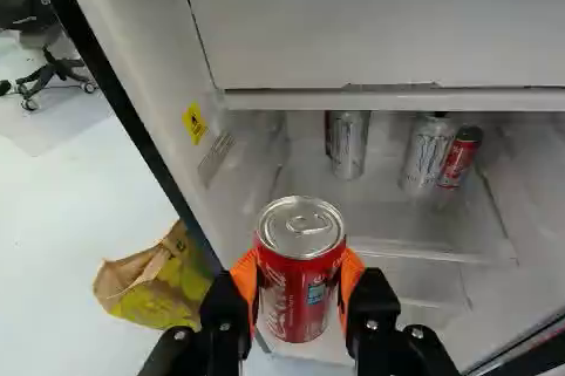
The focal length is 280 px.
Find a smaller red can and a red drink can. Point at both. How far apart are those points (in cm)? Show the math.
Smaller red can: pixel (461, 159), depth ≈ 45.3 cm
Red drink can: pixel (299, 293), depth ≈ 15.9 cm
Offset across the image ≈ 29.8 cm
Depth offset = 45.3 − 15.9 = 29.4 cm
Straight-line distance = √(offset across the image² + depth offset²) = √(29.8² + 29.4²) = 41.9 cm
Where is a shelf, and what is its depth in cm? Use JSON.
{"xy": [403, 224], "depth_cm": 64.5}
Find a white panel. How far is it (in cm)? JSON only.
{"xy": [403, 15], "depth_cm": 20.1}
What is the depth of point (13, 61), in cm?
238.2
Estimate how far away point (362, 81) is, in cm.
24.7
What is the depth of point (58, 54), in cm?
209.9
